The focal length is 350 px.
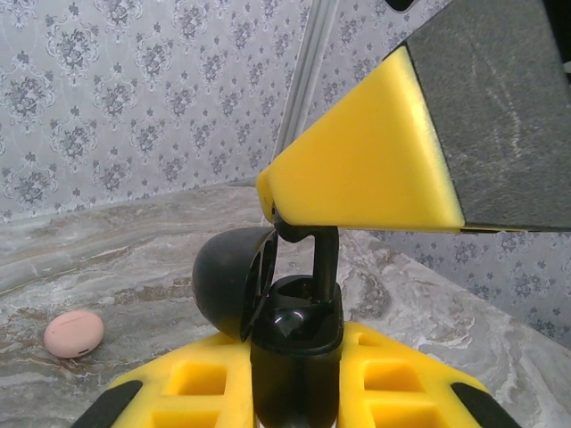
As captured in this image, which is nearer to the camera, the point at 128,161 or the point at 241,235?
the point at 241,235

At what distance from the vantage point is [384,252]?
2.180 feet

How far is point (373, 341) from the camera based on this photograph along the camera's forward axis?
7.3 cm

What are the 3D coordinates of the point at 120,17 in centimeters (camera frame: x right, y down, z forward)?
(-22.5, -27.2, 47.9)

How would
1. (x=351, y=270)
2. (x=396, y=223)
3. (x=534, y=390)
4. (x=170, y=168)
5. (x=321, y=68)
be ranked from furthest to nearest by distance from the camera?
(x=321, y=68)
(x=170, y=168)
(x=351, y=270)
(x=534, y=390)
(x=396, y=223)

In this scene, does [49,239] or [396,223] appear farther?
[49,239]

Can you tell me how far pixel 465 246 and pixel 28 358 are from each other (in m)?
0.688

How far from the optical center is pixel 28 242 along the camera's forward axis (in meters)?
0.444

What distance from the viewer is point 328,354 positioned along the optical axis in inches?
2.48

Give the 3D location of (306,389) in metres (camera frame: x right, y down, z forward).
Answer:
(0.004, 0.032, 0.064)

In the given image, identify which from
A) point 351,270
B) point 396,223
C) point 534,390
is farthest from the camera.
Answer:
point 351,270

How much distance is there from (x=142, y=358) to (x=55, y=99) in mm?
360

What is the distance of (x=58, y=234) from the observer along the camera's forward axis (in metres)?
0.472

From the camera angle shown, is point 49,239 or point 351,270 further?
point 351,270

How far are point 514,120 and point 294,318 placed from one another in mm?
54

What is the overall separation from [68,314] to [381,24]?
2.350 feet

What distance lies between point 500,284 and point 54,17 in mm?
813

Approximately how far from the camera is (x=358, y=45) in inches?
28.65

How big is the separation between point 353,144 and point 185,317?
1.288 ft

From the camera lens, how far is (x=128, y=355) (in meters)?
0.347

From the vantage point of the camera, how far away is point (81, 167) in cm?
53.1

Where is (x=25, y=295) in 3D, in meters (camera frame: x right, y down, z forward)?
(-0.280, 0.088, 0.375)

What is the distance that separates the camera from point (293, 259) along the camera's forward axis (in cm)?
56.9
